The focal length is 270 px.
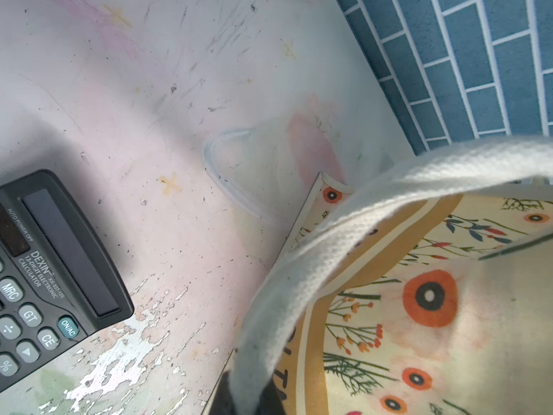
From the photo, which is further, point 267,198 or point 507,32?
point 507,32

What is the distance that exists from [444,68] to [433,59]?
0.070ft

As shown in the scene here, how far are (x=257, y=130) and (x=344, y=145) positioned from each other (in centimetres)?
17.4

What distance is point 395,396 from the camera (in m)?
0.158

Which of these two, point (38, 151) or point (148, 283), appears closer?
point (38, 151)

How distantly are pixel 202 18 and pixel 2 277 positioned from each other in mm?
273

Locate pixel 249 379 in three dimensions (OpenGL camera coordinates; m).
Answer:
(-0.008, -0.047, -0.078)

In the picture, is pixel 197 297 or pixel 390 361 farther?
pixel 197 297

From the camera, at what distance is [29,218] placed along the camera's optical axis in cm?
16.8

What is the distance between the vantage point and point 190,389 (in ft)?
0.946

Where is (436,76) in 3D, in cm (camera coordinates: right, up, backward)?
(24.7, 19.1, -47.7)

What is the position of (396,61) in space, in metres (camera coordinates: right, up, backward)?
(0.188, 0.217, -0.479)

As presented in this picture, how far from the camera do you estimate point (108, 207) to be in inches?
8.90

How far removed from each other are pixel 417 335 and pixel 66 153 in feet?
0.901

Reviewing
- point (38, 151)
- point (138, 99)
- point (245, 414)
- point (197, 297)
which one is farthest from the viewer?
point (197, 297)

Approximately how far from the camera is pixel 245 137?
322 millimetres

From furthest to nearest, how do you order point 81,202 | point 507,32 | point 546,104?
1. point 546,104
2. point 507,32
3. point 81,202

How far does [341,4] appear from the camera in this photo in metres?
0.431

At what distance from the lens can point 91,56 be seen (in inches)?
8.41

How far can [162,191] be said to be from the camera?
0.258 meters

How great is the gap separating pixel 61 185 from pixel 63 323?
0.098 m

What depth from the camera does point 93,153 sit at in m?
0.217

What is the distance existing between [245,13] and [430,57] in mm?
299
